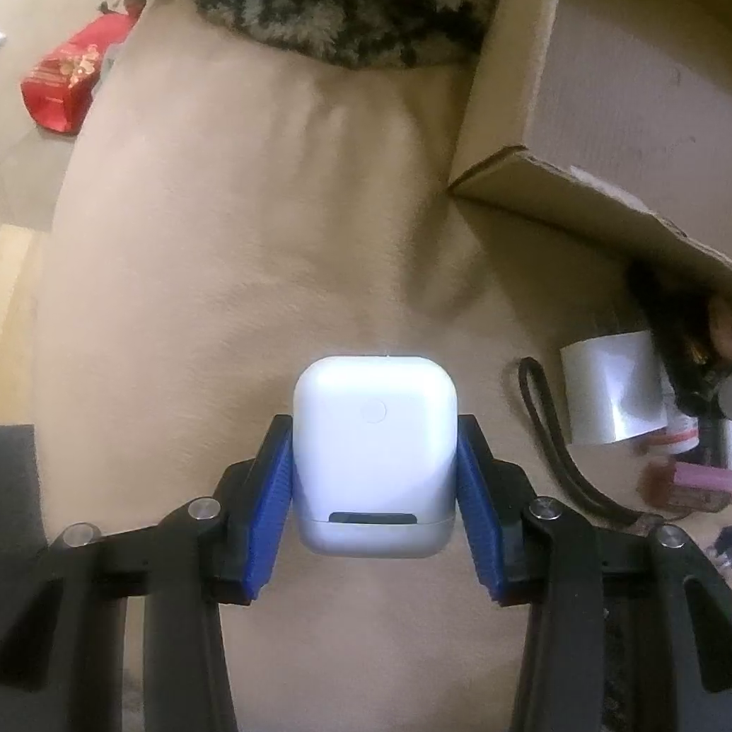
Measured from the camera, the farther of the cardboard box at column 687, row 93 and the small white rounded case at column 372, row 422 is the cardboard box.
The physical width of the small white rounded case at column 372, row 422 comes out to 3.6 centimetres.
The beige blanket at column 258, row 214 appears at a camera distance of 17.3 centimetres.
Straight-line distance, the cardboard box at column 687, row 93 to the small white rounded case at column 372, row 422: 23.8 centimetres.
